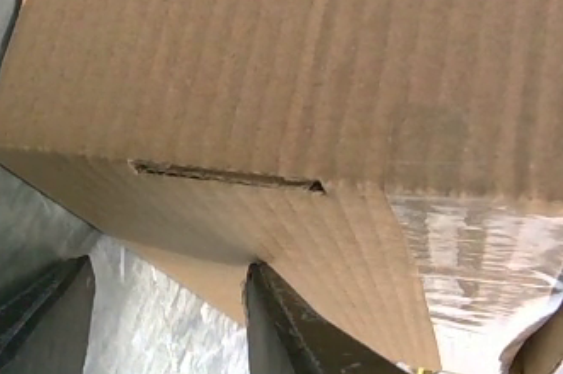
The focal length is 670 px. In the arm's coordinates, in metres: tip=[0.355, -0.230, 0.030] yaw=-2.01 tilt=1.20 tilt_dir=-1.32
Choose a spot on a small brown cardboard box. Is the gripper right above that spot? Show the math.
Small brown cardboard box: pixel (307, 77)
Going straight down, the gripper lands at: (91, 261)
Gap right in the image ~ -0.024 m (as if seen from straight overhead; perspective puts the point's pixel right of the landing spot)
Gap up in the image ~ 0.046 m
Image right, in the arm's axes = (cos(yaw), sin(yaw)) = (cos(-2.01), sin(-2.01)) = (-0.425, -0.905)
Image up, in the arm's axes = (-sin(yaw), cos(yaw)) = (0.905, -0.425)
Move = gap right * image right + gap up * image up = -0.024 * (-0.425, -0.905) + 0.046 * (0.905, -0.425) = (0.052, 0.002) m
Target = tip + move = (0.355, -0.230) + (0.052, 0.002) = (0.407, -0.228) m
Length of the move = sqrt(0.052**2 + 0.002**2) = 0.052 m
Lined up (within 0.02 m)? 0.052 >= 0.02, so no
